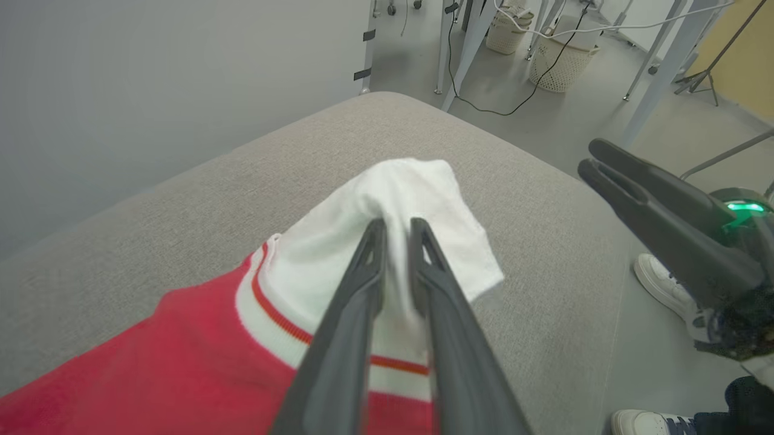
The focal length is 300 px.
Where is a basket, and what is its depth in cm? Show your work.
Location: (557, 80)
Edge pixels: (558, 92), (566, 47)
Size in the image = √((566 − 558)² + (92 − 47)²) = 46 px
Actual size ≈ 25.8 cm
Depth = focal length × actual size ÷ size in the image = 300 × 25.8 ÷ 46 = 168.3 cm
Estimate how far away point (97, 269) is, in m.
0.232
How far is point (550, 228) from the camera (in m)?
0.407
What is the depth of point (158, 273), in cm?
23.9
